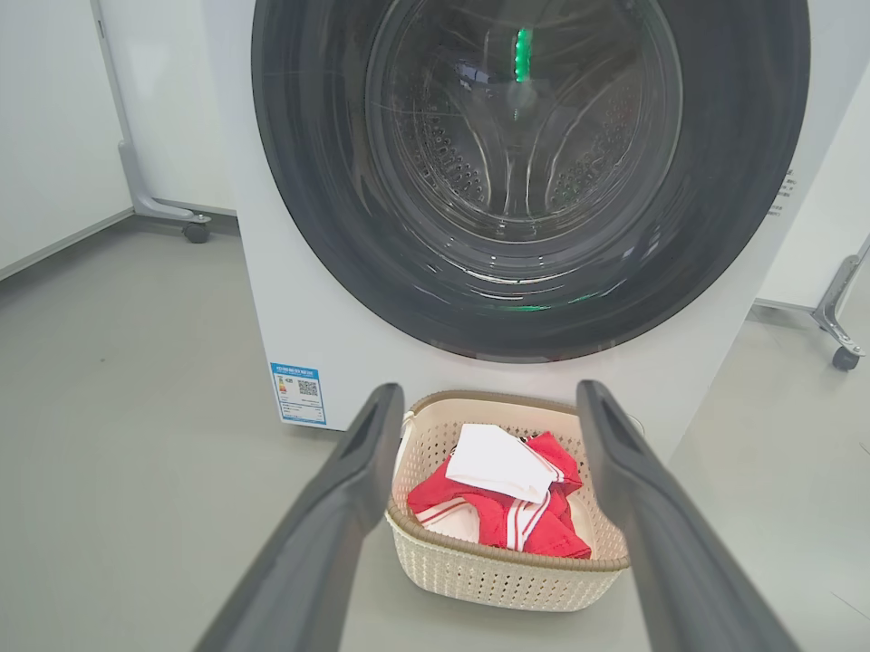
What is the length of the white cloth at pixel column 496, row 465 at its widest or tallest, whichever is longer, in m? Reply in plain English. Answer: Measured along its longest side, the white cloth at pixel column 496, row 465 is about 0.13 meters.
